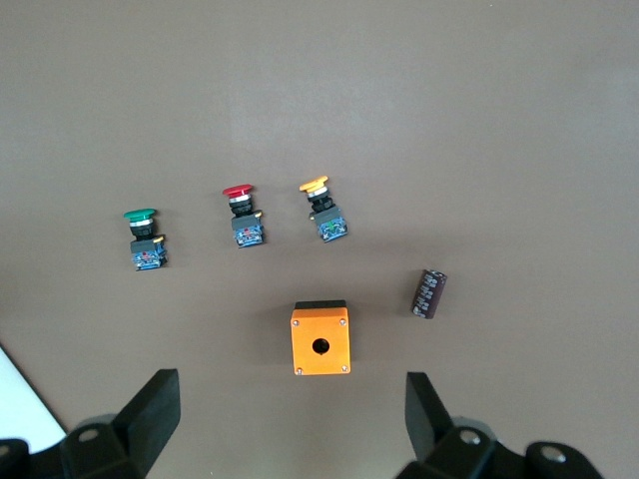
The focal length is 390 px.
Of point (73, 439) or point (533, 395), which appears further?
point (533, 395)

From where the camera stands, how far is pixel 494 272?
530mm

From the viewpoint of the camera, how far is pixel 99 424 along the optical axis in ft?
0.369

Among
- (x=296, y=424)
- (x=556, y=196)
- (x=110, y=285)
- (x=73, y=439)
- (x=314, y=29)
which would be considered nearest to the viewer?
(x=73, y=439)

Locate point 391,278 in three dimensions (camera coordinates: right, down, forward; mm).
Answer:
(97, 52, 535)

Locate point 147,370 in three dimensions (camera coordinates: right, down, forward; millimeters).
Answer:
(-259, 193, 570)

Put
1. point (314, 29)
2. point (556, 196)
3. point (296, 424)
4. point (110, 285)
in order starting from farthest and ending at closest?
point (296, 424) → point (110, 285) → point (556, 196) → point (314, 29)

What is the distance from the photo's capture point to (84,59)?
48.8 centimetres

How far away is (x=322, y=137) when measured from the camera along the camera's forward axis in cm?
50.0

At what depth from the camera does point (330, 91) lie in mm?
489

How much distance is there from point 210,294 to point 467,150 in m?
0.400

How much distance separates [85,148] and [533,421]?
747mm

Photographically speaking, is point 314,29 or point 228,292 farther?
point 228,292

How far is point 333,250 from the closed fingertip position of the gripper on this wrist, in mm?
369

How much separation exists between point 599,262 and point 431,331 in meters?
0.246

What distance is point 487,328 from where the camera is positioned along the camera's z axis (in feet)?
1.791

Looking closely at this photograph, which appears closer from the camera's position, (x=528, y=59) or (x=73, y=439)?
(x=73, y=439)

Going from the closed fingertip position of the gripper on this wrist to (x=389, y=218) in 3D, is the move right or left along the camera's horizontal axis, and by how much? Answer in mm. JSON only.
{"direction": "right", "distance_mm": 102}

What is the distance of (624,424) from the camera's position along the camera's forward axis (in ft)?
1.867

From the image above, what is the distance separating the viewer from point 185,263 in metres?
0.537

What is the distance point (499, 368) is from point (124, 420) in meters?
0.560

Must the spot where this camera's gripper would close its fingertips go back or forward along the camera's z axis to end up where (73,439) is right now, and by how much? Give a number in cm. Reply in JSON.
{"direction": "back", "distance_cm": 6.0}

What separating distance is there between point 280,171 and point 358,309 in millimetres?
220

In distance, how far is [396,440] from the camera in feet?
1.914

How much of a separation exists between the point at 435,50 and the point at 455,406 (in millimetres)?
496

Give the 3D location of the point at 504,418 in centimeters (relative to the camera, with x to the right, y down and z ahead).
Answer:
(27.3, 26.6, 57.2)

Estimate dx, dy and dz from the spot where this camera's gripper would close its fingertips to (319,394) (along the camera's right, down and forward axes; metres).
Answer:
(0.008, 0.168, 0.407)
